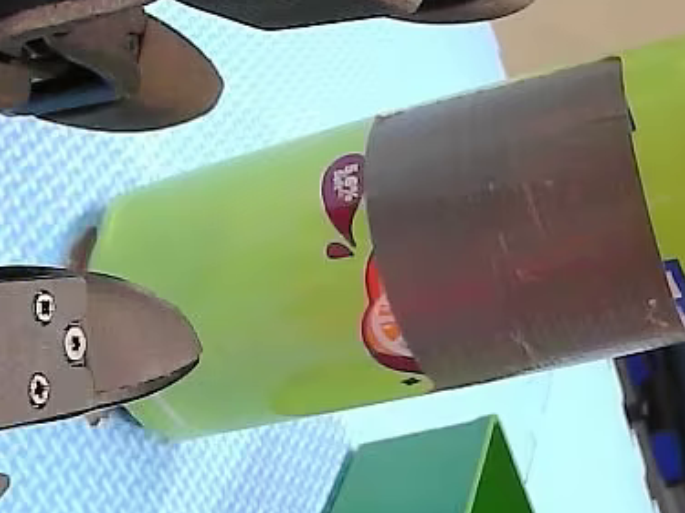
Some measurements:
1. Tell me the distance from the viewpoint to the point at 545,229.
8.2 inches
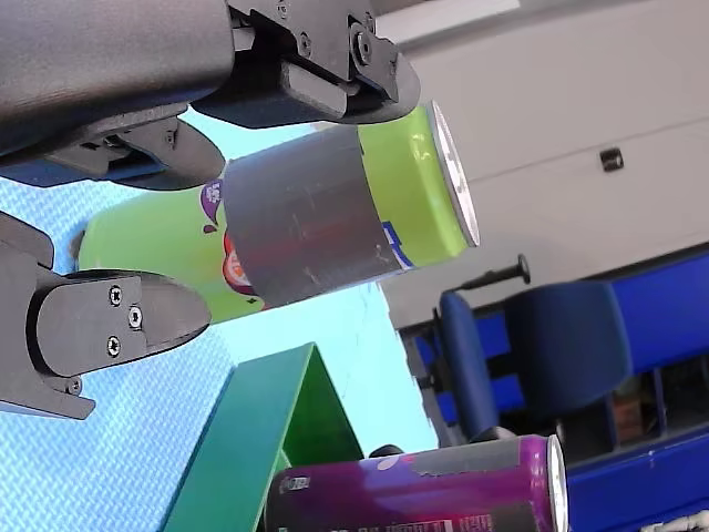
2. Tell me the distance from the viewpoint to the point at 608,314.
85.9 inches
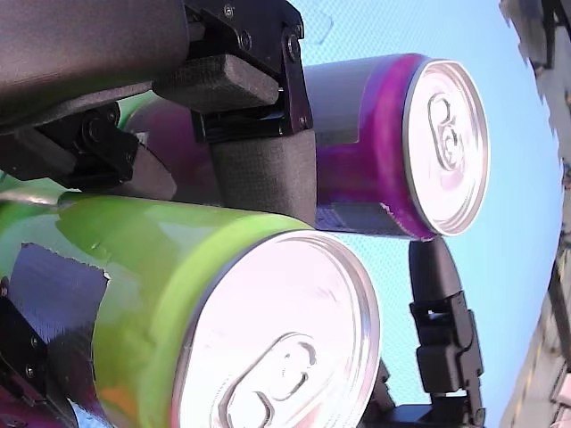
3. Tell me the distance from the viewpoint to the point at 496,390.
23.1 inches
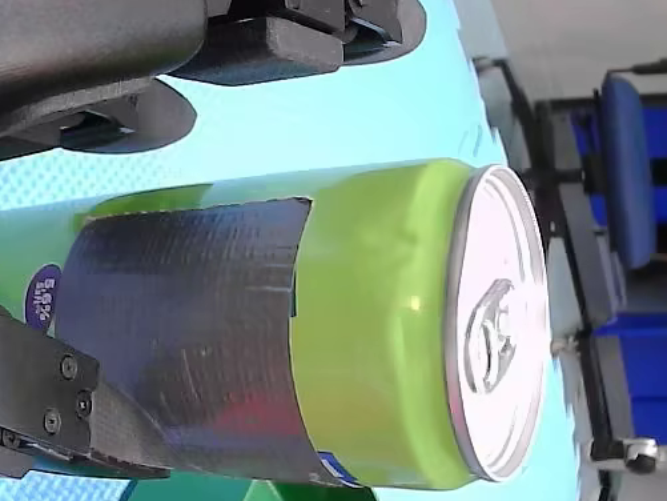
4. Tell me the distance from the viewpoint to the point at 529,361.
6.3 inches
